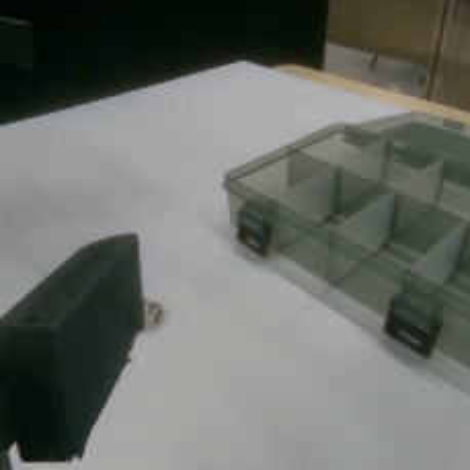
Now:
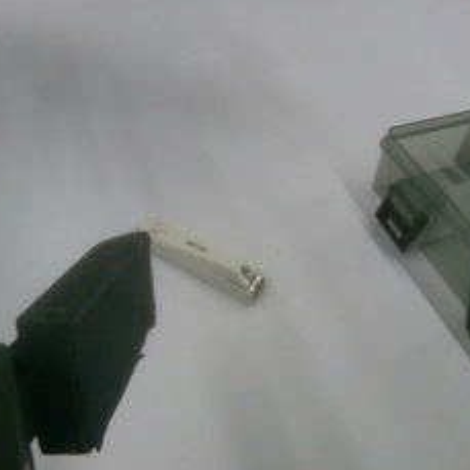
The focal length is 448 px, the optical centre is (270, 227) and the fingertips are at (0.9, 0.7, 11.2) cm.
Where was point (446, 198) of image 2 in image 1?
[277, 204]
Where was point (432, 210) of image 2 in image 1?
[271, 216]
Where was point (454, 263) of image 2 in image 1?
[309, 255]
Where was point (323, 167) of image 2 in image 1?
[189, 221]
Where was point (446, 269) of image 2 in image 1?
[303, 260]
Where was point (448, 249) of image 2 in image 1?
[302, 246]
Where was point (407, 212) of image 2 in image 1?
[255, 224]
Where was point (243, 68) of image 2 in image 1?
[105, 173]
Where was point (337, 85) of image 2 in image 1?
[186, 164]
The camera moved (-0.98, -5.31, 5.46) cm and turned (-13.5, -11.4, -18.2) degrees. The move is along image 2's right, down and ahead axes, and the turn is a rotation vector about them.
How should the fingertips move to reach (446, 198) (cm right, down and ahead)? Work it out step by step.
In image 1: (277, 204)
Lens distortion: small
Corrected for the turn = (277, 204) rotated by (13.5, 11.4, 18.2) degrees = (394, 113)
Parallax in y = 113 − 198 = -85 px
Pixels from centre = 113 − 227 = -114 px
Depth = (focal length × move down − pixels from centre × move ahead) / parallax = (448 × (-5.31) − (-114) × 5.46) / (-85) = (-2378.88 − (-622.44)) / (-85) = -1756.44 / (-85) = 20.7 cm
Right of the camera = (x − centre x) × depth / focal length = (446 − 270) × 20.7 / 448 = 8.1 cm
Down from the camera = (y − centre y) × depth / focal length = (198 − 227) × 20.7 / 448 = -1.3 cm
From the fingertips = (right, down, depth) − fingertips = (8.1, -1.3, 20.7) − (0.9, 0.7, 11.2) = (7.2, -2.0, 9.5) cm
Would the fingertips close on that exact spot? no
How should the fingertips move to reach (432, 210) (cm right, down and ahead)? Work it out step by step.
In image 1: (271, 216)
Lens distortion: small
Corrected for the turn = (271, 216) rotated by (13.5, 11.4, 18.2) degrees = (383, 123)
Parallax in y = 123 − 210 = -87 px
Pixels from centre = 123 − 227 = -104 px
Depth = (focal length × move down − pixels from centre × move ahead) / parallax = (448 × (-5.31) − (-104) × 5.46) / (-87) = (-2378.88 − (-567.84)) / (-87) = -1811.04 / (-87) = 20.8 cm
Right of the camera = (x − centre x) × depth / focal length = (432 − 270) × 20.8 / 448 = 7.5 cm
Down from the camera = (y − centre y) × depth / focal length = (210 − 227) × 20.8 / 448 = -0.8 cm
From the fingertips = (right, down, depth) − fingertips = (7.5, -0.8, 20.8) − (0.9, 0.7, 11.2) = (6.6, -1.5, 9.6) cm
Would the fingertips close on that exact spot? no
